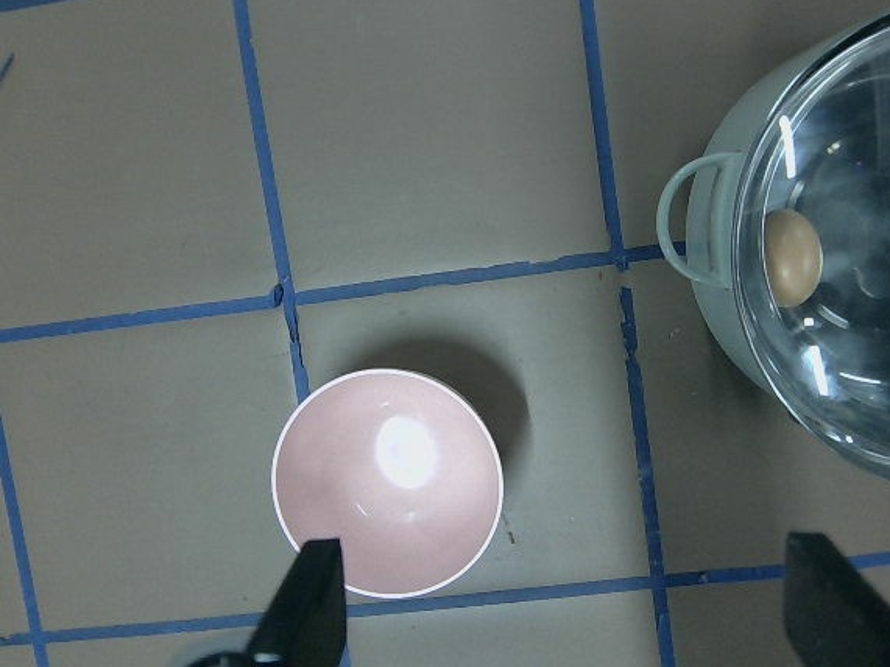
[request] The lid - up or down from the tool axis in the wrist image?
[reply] up
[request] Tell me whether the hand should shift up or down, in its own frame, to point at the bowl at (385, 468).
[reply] down
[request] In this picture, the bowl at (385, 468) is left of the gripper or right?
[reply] left
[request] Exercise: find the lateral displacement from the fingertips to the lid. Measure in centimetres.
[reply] right by 21.7 cm
